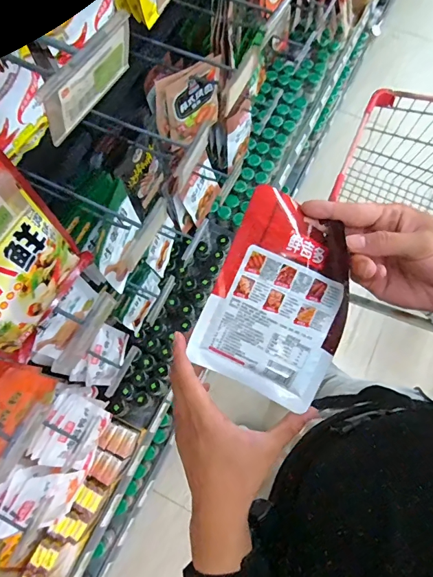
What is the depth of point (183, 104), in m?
0.662
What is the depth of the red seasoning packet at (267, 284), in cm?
35.5
